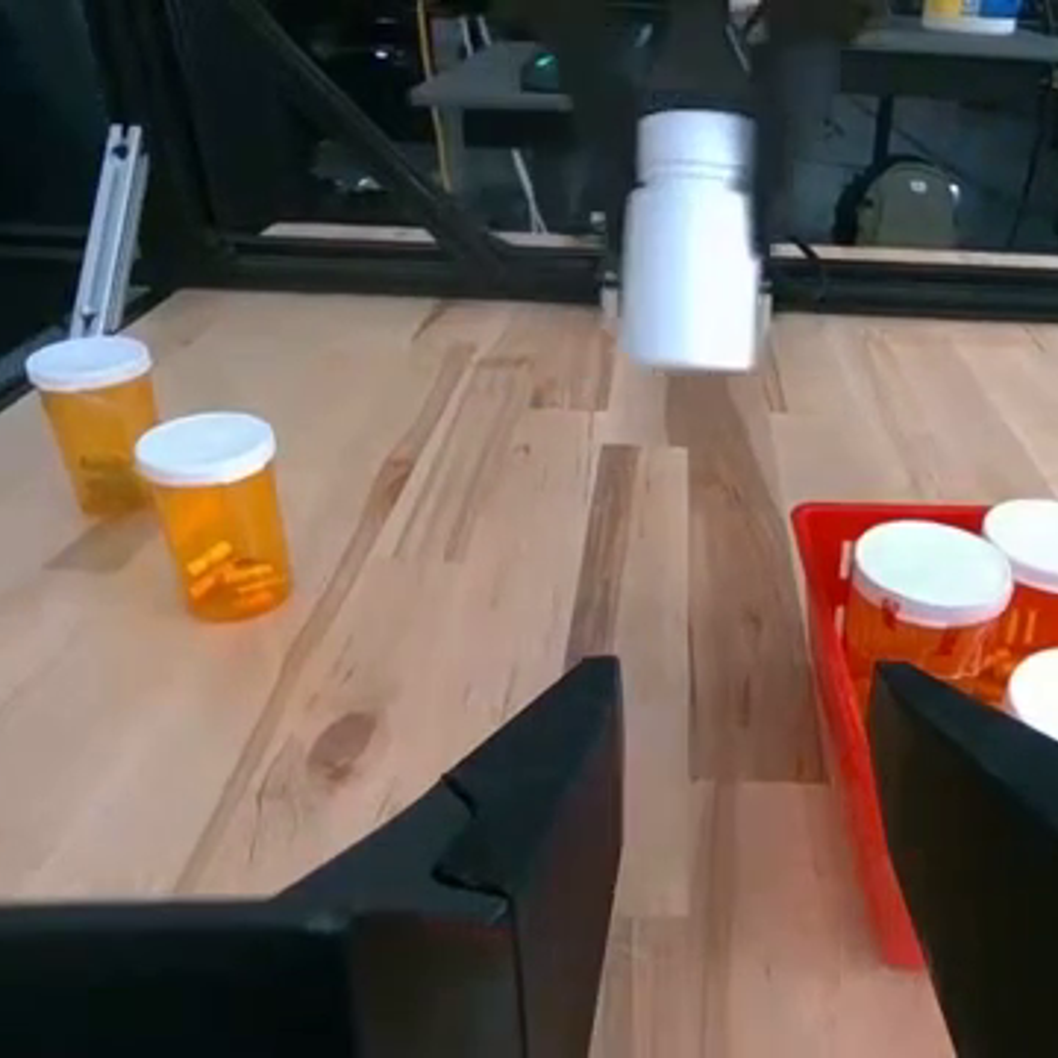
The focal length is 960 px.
Which half of the photo would a careless crop have to discard to lose the pill bottle at x=204, y=454, left or right?

left

If a hand at the photo's centre retreats from the pill bottle at x=204, y=454, does it go right or left?

right

